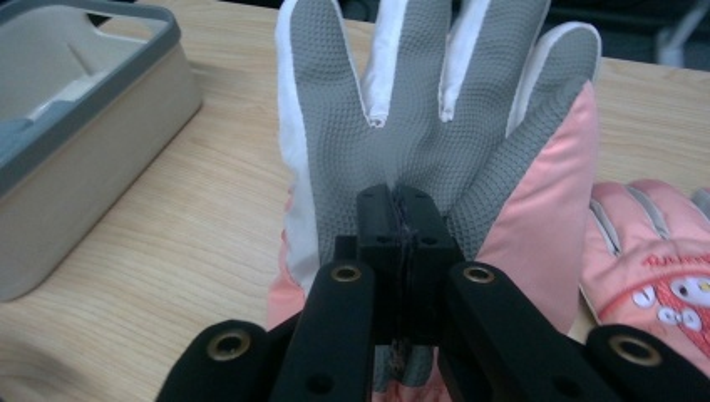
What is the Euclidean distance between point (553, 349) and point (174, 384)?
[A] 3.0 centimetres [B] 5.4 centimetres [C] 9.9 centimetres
B
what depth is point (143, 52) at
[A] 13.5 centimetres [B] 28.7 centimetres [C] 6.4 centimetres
B
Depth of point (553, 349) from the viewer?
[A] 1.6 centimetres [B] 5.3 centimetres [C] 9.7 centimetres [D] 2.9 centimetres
B
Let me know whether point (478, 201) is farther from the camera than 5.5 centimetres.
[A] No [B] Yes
B
